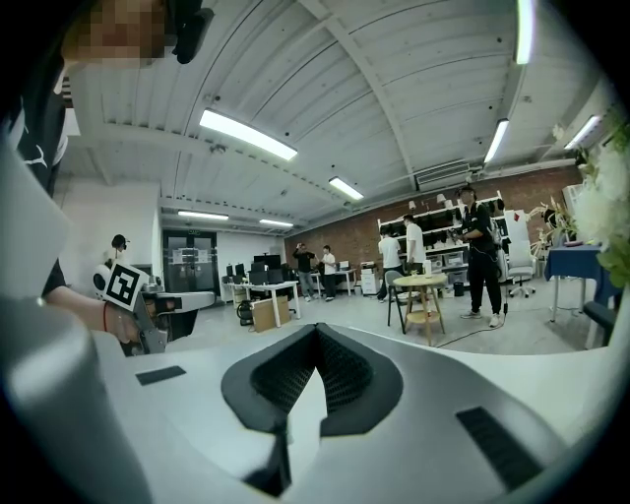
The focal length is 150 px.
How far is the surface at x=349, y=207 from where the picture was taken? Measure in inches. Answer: 175.2 inches.
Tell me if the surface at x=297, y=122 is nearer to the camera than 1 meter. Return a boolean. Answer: False
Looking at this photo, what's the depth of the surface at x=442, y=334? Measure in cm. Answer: 132.0 centimeters.
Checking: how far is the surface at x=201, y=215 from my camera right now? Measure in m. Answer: 2.876 meters.
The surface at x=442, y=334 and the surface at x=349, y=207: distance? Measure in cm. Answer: 395.0 centimeters.
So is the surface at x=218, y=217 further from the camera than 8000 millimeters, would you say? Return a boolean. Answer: False
